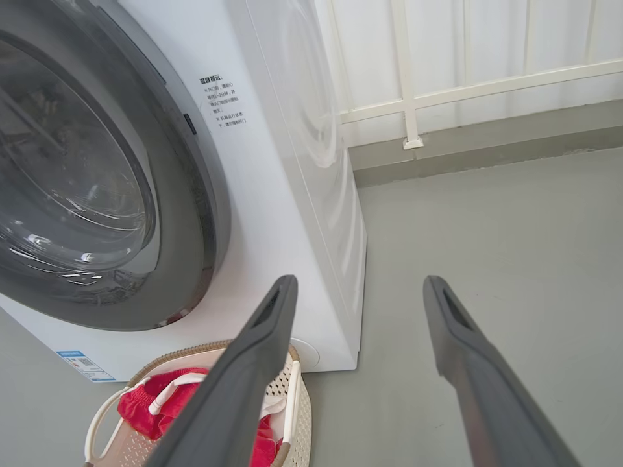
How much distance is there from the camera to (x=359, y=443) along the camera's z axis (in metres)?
0.467

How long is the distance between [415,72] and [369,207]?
510mm

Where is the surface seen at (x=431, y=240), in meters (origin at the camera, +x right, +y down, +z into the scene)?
(0.307, 0.017, 0.783)

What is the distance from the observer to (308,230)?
0.402m

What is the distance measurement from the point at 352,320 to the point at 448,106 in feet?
3.165

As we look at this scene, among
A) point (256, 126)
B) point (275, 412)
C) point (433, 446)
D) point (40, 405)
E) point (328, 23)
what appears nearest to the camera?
point (256, 126)

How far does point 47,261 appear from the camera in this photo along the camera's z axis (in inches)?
19.74

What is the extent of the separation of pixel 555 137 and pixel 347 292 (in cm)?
87.4

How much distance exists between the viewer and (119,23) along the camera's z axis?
0.280 m

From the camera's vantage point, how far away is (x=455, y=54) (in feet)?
3.310

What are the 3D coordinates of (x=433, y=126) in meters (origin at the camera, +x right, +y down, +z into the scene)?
(0.478, -0.420, 1.195)

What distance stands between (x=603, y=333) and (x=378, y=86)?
3.186 ft

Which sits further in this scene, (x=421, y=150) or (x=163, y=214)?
(x=421, y=150)

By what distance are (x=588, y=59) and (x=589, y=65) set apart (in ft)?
0.065

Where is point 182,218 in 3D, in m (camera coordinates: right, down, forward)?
(-0.137, -0.017, 0.359)

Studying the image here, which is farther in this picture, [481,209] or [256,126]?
[481,209]

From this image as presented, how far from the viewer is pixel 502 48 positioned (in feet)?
3.168

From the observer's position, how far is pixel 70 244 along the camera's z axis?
51.9 centimetres

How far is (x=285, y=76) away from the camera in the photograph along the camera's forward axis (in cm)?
39.0

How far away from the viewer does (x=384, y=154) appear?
3.678ft

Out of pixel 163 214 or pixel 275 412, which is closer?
pixel 163 214

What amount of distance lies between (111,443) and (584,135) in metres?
1.332

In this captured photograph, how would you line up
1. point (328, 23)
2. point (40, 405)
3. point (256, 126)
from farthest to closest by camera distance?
point (328, 23) > point (40, 405) > point (256, 126)
